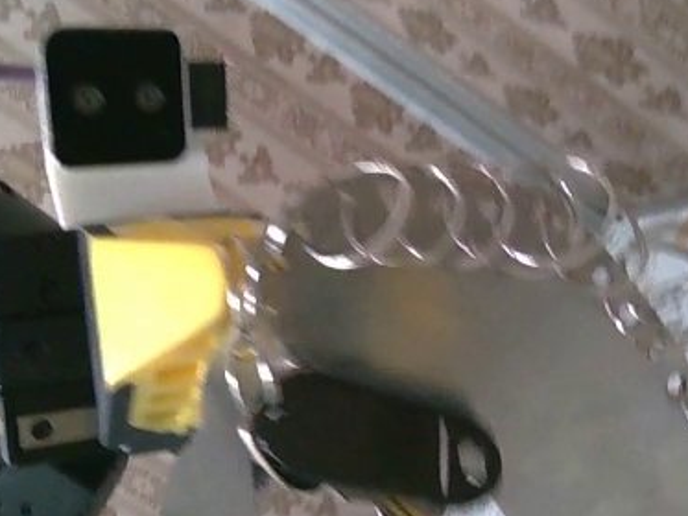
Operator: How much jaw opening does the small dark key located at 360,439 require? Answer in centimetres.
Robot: It measures about 1.9 centimetres.
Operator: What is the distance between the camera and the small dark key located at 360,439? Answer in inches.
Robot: Its depth is about 5.3 inches.
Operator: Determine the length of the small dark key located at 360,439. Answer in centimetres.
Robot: It's about 4.7 centimetres long.
